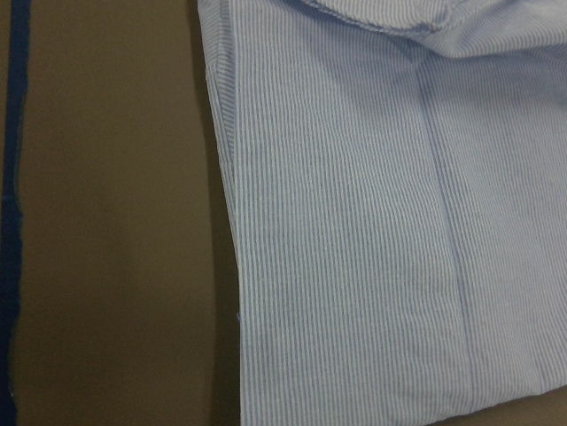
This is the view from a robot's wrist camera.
Q: Please identify which of the spot at pixel x=486, y=136 and the spot at pixel x=151, y=328 is nearest the camera. Reply in plain English.
A: The spot at pixel x=151, y=328.
Q: Please identify which of the spot at pixel x=150, y=91 and the spot at pixel x=74, y=315 is nearest the camera. Reply in plain English.
A: The spot at pixel x=74, y=315.
Q: Where along the depth axis is the spot at pixel x=73, y=180, counting from the camera (centimeters)? Roughly is fine. Reply in plain English.
A: 21 centimetres or so.
